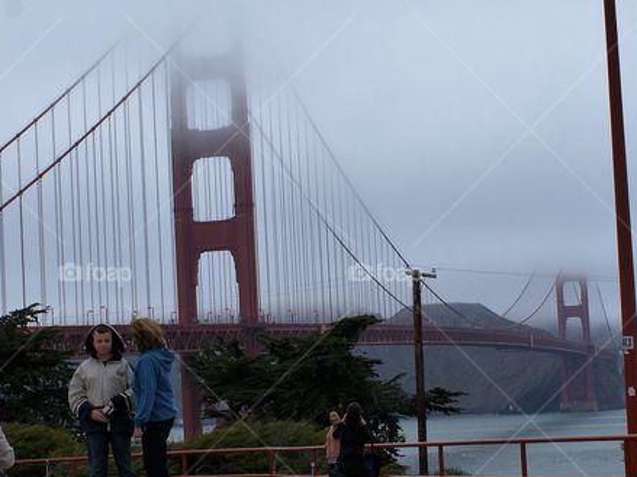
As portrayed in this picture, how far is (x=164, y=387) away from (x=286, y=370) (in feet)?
124

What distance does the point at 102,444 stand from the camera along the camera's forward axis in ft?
35.0

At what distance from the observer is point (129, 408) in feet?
35.0

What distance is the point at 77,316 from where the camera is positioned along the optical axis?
173 ft

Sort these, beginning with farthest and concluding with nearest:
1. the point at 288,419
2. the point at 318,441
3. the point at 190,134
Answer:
the point at 190,134 → the point at 288,419 → the point at 318,441

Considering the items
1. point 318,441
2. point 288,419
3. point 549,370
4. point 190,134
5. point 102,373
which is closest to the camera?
point 102,373

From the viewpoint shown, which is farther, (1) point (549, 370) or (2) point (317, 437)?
(1) point (549, 370)

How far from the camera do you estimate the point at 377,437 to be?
4506 centimetres

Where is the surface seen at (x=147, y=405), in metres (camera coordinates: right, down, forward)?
(-1.15, 1.13, 10.44)

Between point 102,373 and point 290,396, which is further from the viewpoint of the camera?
point 290,396

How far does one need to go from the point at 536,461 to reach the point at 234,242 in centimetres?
2372

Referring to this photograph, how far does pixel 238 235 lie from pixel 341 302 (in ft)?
19.7

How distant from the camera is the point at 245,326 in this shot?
54502mm

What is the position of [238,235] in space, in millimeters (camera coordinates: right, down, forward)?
(-2957, -107, 57279)

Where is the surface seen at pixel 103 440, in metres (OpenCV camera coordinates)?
(-1.47, 1.39, 10.64)

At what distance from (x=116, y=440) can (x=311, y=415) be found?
120 ft

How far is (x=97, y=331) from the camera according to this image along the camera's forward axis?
10.6 metres

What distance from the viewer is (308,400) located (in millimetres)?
47578

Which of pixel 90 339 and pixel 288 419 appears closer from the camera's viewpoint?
pixel 90 339

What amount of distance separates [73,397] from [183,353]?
135ft

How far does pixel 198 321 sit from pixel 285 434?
62.1ft

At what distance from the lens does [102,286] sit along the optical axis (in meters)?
55.5

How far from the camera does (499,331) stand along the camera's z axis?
58.1 meters
